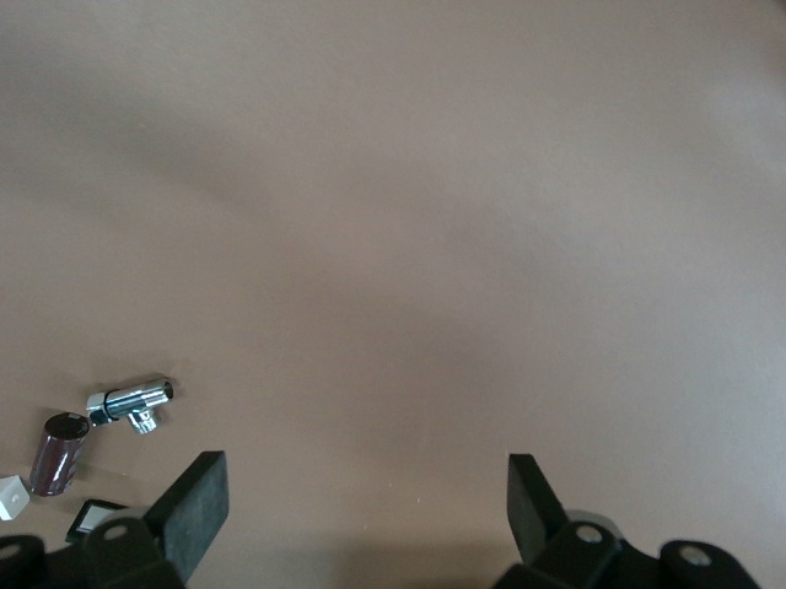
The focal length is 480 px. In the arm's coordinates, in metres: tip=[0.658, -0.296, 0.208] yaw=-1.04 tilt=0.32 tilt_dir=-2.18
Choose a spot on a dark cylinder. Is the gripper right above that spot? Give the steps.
Dark cylinder: pixel (57, 453)
Where the gripper would land: (343, 279)
Error right in the image: about -0.225 m
Error up in the image: about -0.117 m
Image right, in the arm's axes = (cos(yaw), sin(yaw)) = (cos(-1.04), sin(-1.04)) = (0.506, -0.862)
Image up, in the arm's axes = (-sin(yaw), cos(yaw)) = (0.862, 0.506)
Move = error right * image right + error up * image up = -0.225 * (0.506, -0.862) + (-0.117) * (0.862, 0.506) = (-0.215, 0.135) m
New position = tip + move = (0.658, -0.296) + (-0.215, 0.135) = (0.443, -0.161) m
Distance to move = sqrt((-0.215)^2 + 0.135^2) = 0.254 m
Lined up (within 0.02 m)? 0.254 >= 0.02, so no
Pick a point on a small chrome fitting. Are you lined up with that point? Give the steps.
Small chrome fitting: pixel (130, 403)
Where the gripper would land: (343, 279)
Error right in the image: about -0.166 m
Error up in the image: about -0.082 m
Image right, in the arm's axes = (cos(yaw), sin(yaw)) = (cos(-1.04), sin(-1.04)) = (0.506, -0.862)
Image up, in the arm's axes = (-sin(yaw), cos(yaw)) = (0.862, 0.506)
Move = error right * image right + error up * image up = -0.166 * (0.506, -0.862) + (-0.082) * (0.862, 0.506) = (-0.155, 0.102) m
New position = tip + move = (0.658, -0.296) + (-0.155, 0.102) = (0.503, -0.194) m
Distance to move = sqrt((-0.155)^2 + 0.102^2) = 0.186 m
Lined up (within 0.02 m)? 0.186 >= 0.02, so no
